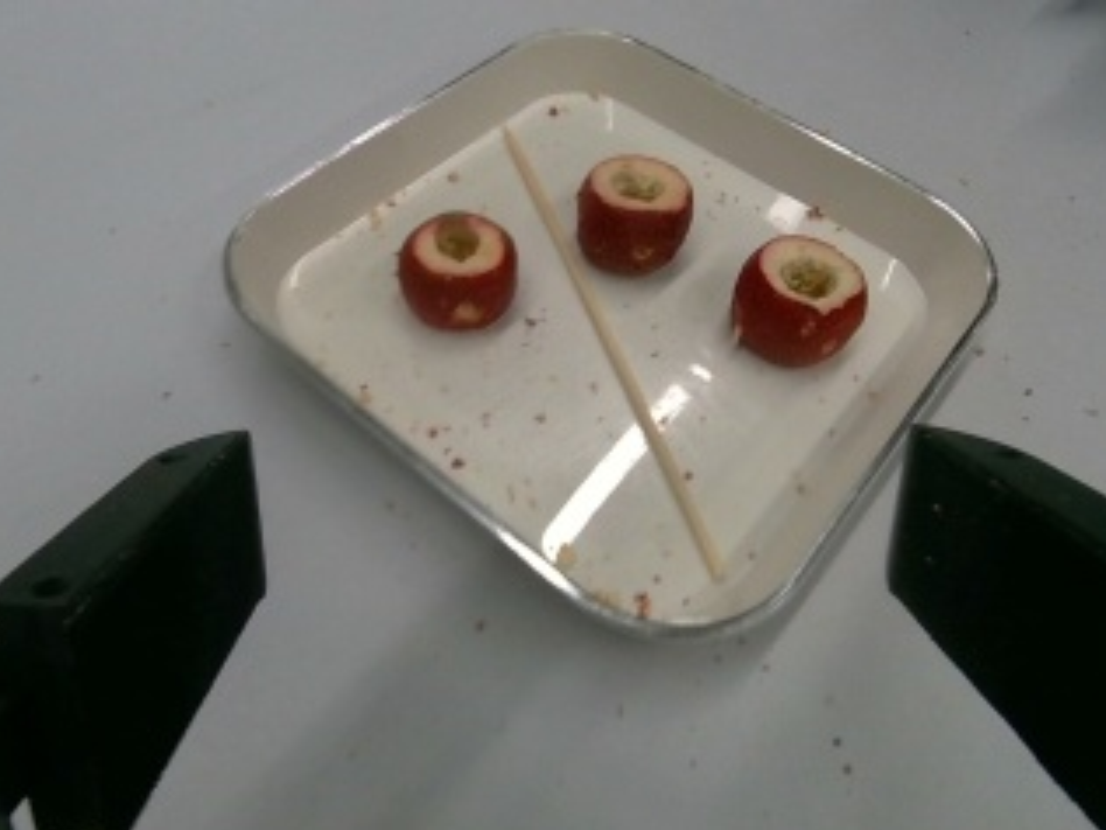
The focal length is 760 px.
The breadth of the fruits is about 0.027 meters.
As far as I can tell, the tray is 0.186 meters from the camera.
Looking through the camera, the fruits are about 0.176 meters away.
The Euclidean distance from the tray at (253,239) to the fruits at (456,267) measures 0.052 meters.
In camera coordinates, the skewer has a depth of 0.187 meters.
